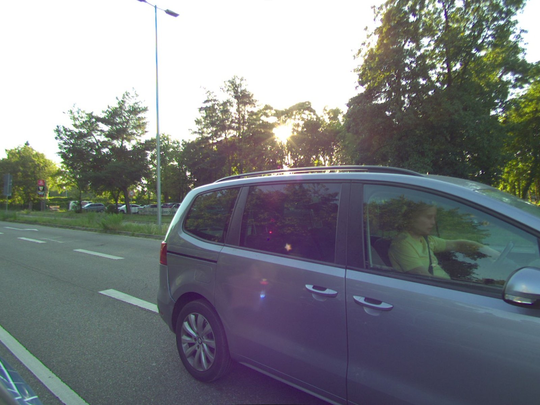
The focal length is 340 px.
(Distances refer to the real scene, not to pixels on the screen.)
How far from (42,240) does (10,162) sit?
7146cm

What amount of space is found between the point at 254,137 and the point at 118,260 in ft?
129

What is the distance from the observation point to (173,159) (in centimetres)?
6173

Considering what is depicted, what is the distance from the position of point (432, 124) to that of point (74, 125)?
39809 mm

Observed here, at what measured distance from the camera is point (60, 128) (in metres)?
36.6

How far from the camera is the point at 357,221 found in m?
2.03

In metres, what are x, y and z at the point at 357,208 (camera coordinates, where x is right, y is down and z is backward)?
(0.55, 0.04, -2.10)

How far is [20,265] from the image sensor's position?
812 cm

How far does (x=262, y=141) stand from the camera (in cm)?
4642

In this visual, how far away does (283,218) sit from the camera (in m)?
2.41

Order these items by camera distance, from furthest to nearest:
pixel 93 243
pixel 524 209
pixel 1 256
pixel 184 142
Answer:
1. pixel 184 142
2. pixel 93 243
3. pixel 1 256
4. pixel 524 209

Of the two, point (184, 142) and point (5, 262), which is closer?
point (5, 262)

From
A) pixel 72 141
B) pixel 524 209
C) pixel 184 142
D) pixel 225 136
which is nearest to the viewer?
pixel 524 209

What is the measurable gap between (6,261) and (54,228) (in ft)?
43.3

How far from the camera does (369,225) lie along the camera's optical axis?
206cm

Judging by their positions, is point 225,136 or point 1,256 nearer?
point 1,256

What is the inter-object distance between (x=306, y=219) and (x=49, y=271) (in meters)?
7.35

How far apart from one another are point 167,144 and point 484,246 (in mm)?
72950

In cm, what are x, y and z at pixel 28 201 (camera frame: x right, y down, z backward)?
(-4767, -21, -6658)

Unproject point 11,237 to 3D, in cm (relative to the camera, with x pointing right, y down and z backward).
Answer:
(-1184, 154, -1543)

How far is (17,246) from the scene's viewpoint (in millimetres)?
12093

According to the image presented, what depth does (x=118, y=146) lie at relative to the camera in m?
39.7

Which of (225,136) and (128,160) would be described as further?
(225,136)
